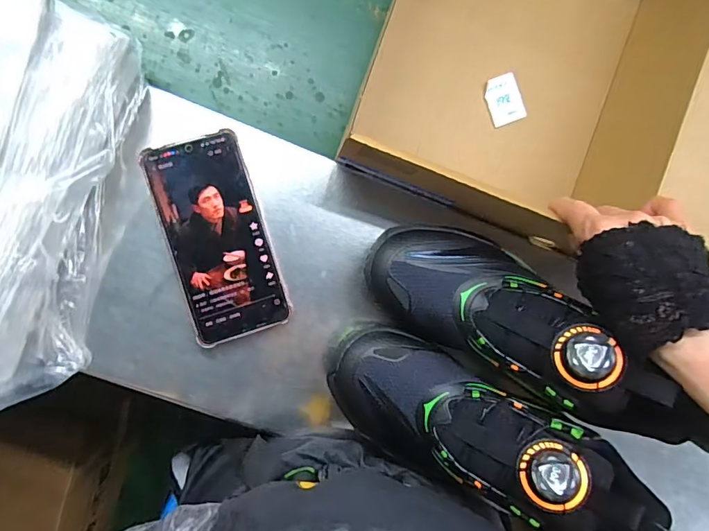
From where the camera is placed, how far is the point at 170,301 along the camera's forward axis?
1.241 ft

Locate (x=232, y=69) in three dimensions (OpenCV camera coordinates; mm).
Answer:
(-110, -177, 412)

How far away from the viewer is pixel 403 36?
0.42m

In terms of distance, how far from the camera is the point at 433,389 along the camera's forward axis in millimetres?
334

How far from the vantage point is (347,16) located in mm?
422

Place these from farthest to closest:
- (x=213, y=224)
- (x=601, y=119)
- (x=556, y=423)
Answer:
1. (x=601, y=119)
2. (x=213, y=224)
3. (x=556, y=423)

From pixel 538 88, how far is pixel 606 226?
222 millimetres

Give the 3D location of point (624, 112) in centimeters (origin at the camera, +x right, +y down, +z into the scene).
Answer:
(26.2, -14.8, 44.3)

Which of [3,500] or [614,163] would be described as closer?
[614,163]

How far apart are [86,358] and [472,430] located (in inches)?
11.90

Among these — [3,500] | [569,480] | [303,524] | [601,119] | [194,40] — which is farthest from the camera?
[3,500]

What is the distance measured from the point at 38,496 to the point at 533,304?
2.730ft

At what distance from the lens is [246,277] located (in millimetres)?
369

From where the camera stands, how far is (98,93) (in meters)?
0.32

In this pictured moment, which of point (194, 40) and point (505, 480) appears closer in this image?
point (505, 480)

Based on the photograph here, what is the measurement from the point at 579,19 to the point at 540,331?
32.7cm

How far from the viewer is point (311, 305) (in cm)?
38.9

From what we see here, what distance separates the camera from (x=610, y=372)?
0.29 metres

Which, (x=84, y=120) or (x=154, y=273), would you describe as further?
(x=154, y=273)

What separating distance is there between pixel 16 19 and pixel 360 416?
0.35 meters

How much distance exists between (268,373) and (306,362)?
33 millimetres

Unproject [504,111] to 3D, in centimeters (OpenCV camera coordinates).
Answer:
(14.5, -14.9, 44.1)

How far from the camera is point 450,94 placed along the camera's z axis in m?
0.44
